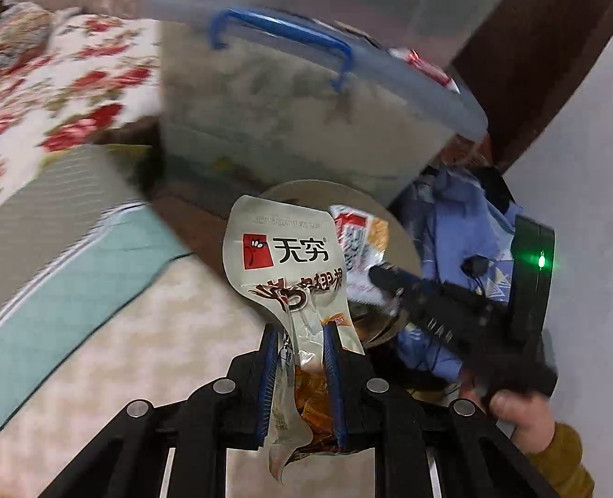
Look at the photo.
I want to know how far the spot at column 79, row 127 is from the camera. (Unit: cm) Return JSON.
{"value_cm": 36.0}
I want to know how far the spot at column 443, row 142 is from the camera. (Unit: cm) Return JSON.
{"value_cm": 29.6}
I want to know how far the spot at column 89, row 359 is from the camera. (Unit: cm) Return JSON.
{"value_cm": 15.7}
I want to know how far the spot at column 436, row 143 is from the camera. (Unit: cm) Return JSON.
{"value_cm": 29.9}
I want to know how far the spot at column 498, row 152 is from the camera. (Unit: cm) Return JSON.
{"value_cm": 87.4}
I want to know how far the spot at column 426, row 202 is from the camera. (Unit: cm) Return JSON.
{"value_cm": 66.1}
